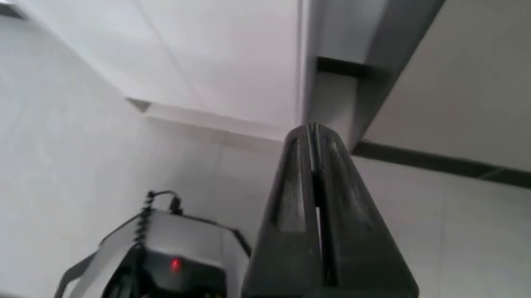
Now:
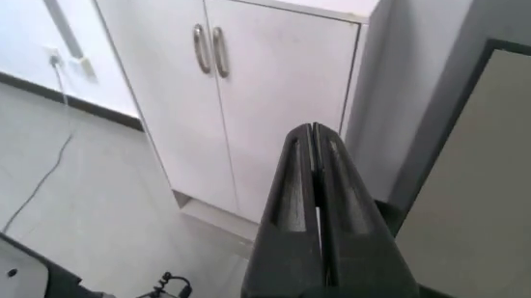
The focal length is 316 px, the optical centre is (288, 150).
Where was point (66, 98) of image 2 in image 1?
out of view
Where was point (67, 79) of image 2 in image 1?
out of view
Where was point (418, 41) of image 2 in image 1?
out of view
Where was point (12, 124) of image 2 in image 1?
out of view
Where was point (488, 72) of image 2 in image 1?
out of view
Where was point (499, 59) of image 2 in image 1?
out of view
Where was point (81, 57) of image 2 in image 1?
out of view
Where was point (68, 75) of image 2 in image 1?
out of view
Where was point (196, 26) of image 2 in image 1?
out of view
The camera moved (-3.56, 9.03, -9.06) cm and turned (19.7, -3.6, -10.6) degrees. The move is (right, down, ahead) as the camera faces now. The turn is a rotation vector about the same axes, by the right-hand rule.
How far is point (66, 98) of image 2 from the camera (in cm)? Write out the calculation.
Match in image 1: out of view, so can't triangulate
Estimated depth ≈ 158.3 cm
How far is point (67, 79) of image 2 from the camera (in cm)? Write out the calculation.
Match in image 1: out of view, so can't triangulate
Estimated depth ≈ 147.7 cm
